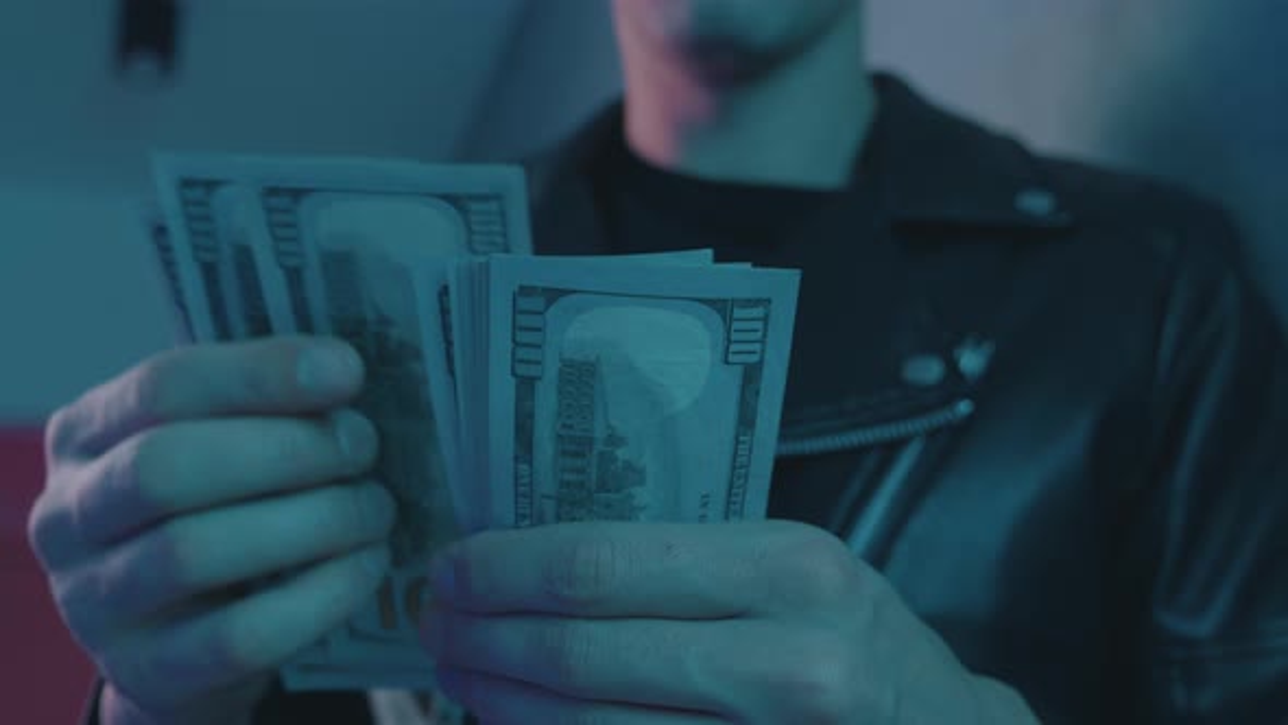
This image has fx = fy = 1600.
What's the depth to point (581,363)?
35.1 cm from the camera.
Where along the depth axis is the hundred dollar bill at pixel (356,300), counting from the camera?
Its depth is about 39.7 cm.
How far from the camera would you say point (577,302) is?
Approximately 34.5 cm.
is point (317,453) nearer to camera compared to point (1175,14)
yep
Between point (317,453) and the hundred dollar bill at pixel (356,300), what's the distance?
About 4.0 cm apart.
Determine the distance from point (1175,14) to point (581,363).
It comes to 25.6 cm.
